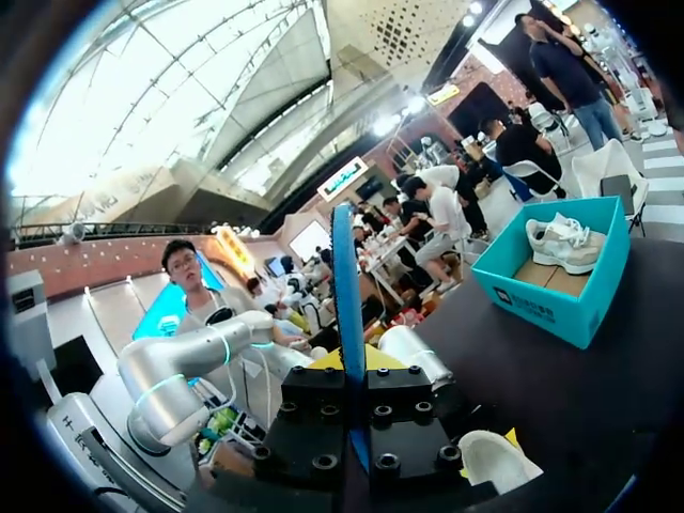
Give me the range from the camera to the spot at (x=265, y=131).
488.9 cm.
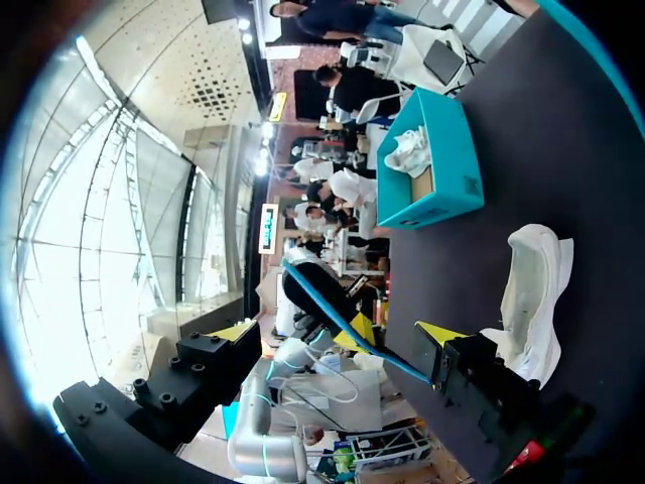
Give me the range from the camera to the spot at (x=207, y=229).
518.9 cm.
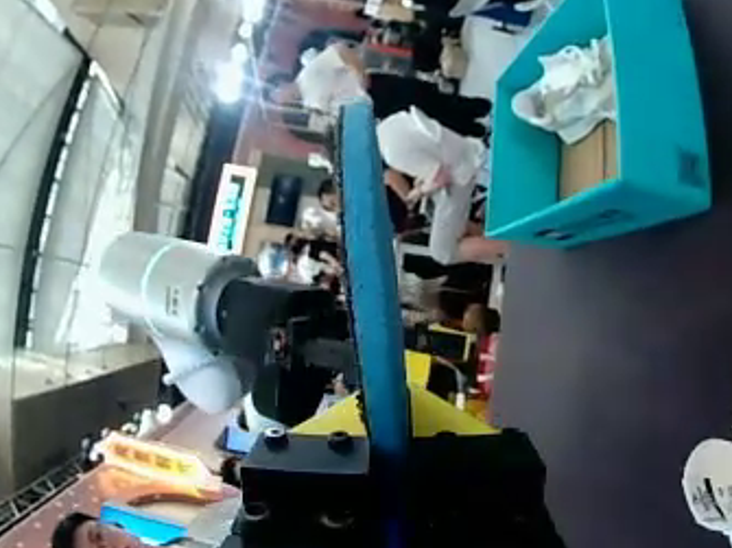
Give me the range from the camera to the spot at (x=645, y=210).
45.2 cm.
